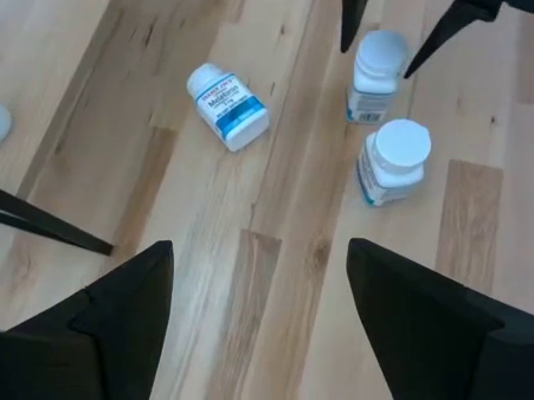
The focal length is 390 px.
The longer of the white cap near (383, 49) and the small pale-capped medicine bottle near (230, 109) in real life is the small pale-capped medicine bottle.
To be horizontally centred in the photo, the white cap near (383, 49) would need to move left.
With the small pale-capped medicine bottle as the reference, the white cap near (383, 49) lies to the right in the picture.
